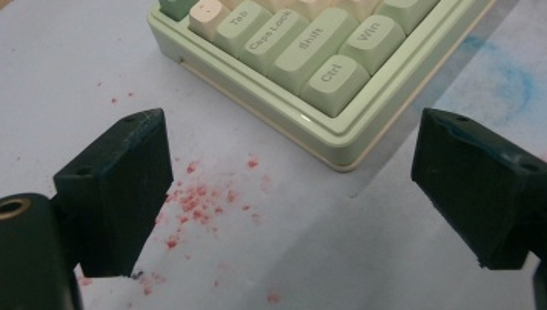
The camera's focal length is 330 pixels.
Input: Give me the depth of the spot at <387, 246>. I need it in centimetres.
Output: 12.0
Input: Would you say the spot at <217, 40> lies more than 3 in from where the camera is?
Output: yep
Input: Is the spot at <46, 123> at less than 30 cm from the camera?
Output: yep
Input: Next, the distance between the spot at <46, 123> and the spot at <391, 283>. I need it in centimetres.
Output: 22.4
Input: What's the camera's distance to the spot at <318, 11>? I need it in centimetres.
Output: 14.6
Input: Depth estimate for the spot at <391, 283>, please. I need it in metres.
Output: 0.115
